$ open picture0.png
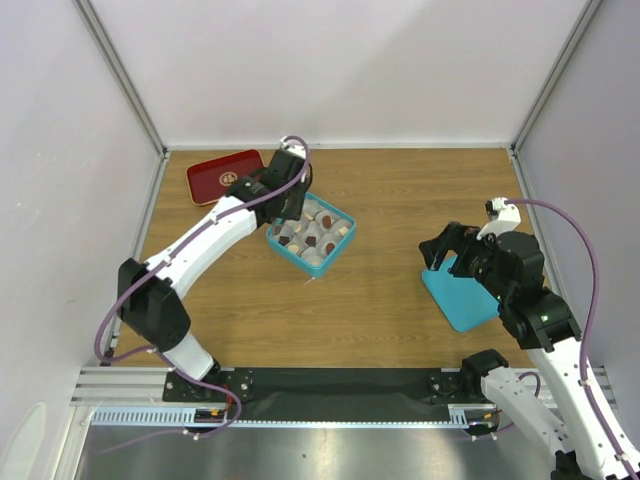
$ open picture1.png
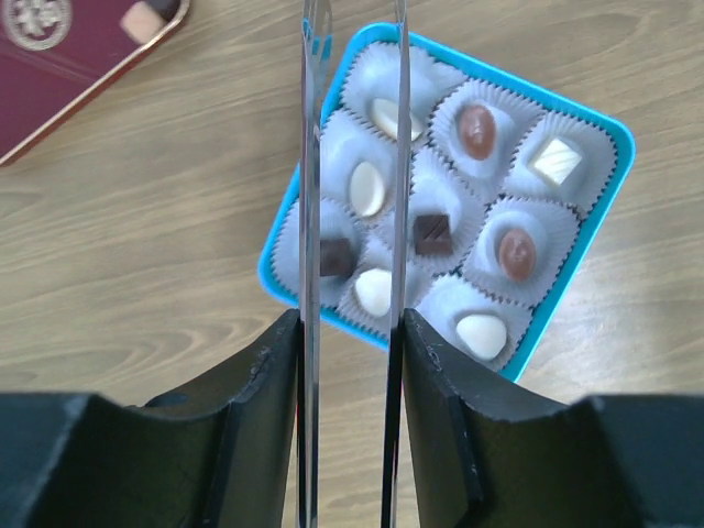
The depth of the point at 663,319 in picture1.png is 30.7 cm.
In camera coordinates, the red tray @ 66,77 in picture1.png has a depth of 34.2 cm.
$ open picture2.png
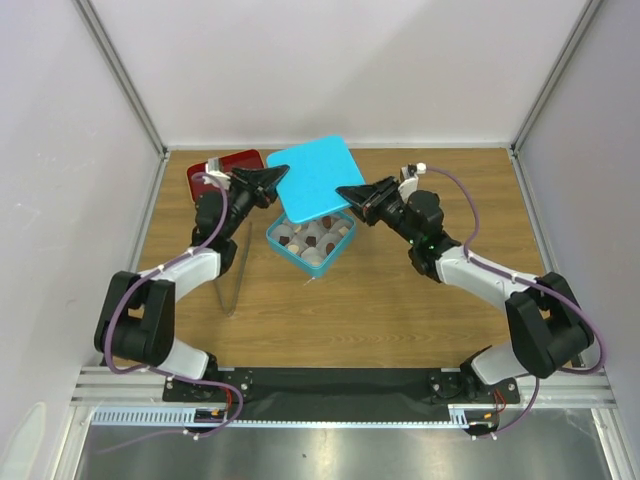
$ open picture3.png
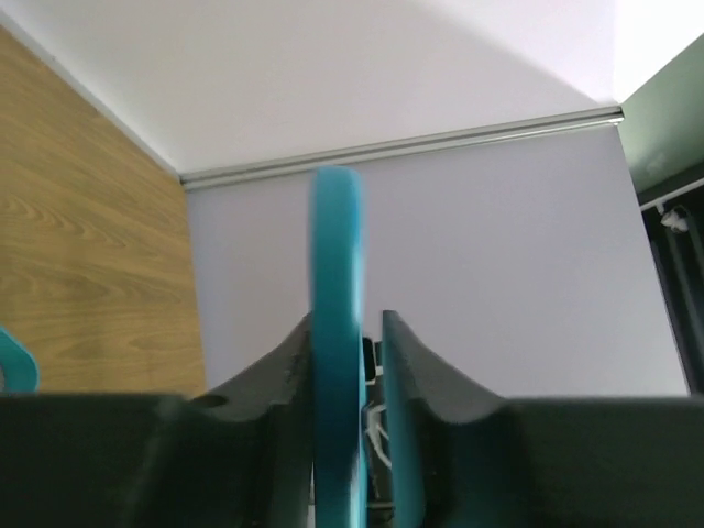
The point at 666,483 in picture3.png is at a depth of 3.0 cm.
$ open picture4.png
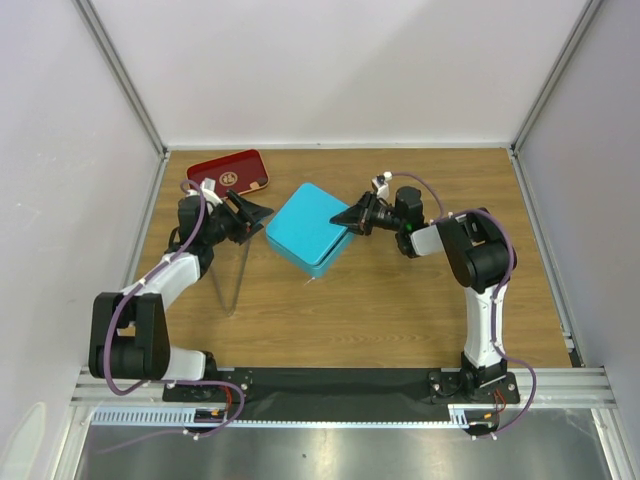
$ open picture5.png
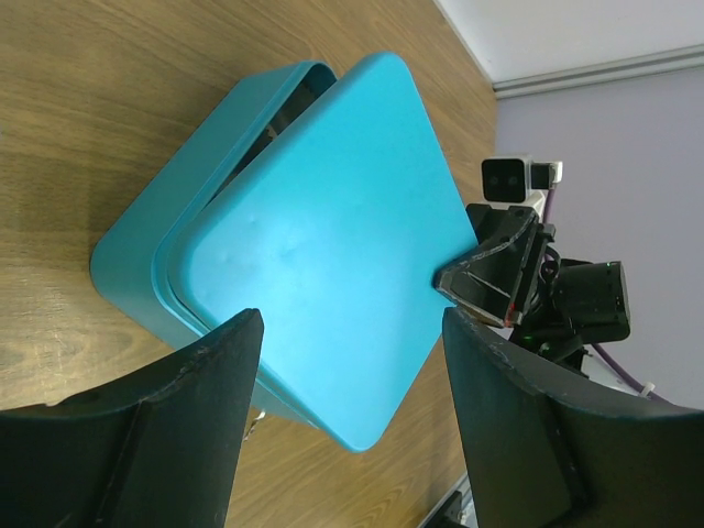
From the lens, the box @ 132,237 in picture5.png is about 20.1 cm away.
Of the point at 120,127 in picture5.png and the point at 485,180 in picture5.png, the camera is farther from the point at 485,180 in picture5.png.
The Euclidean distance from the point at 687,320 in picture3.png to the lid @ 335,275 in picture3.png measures 291.8 cm.
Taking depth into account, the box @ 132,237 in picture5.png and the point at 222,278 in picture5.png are 5.5 cm apart.
